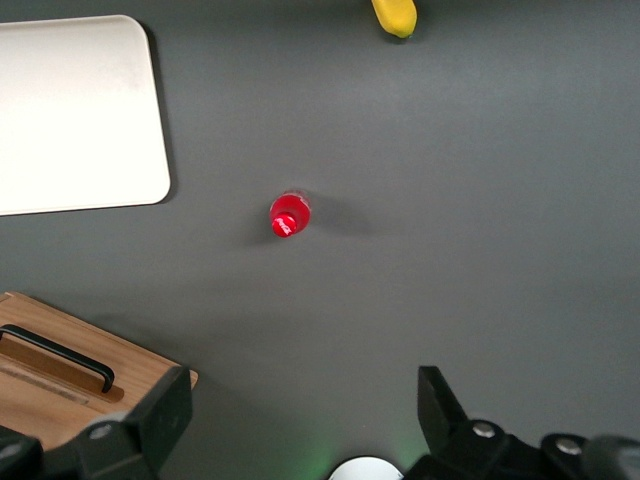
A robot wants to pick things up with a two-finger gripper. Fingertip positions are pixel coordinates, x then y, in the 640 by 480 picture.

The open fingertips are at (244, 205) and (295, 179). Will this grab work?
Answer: No

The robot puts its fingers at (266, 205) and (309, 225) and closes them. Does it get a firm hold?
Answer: Yes

